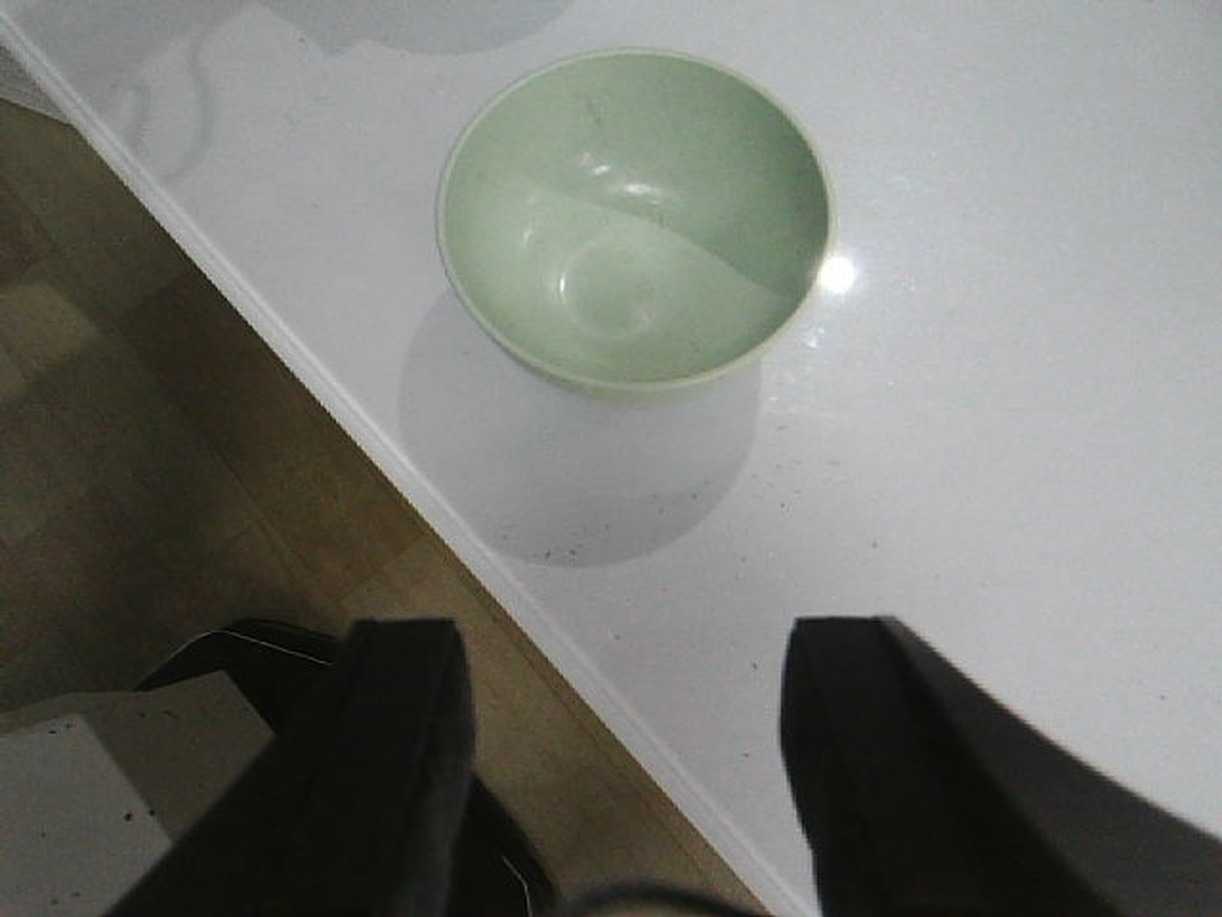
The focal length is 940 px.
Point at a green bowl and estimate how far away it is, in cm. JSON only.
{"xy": [634, 218], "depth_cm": 36.6}
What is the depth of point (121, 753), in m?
0.66
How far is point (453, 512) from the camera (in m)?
0.34
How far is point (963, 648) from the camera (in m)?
0.33
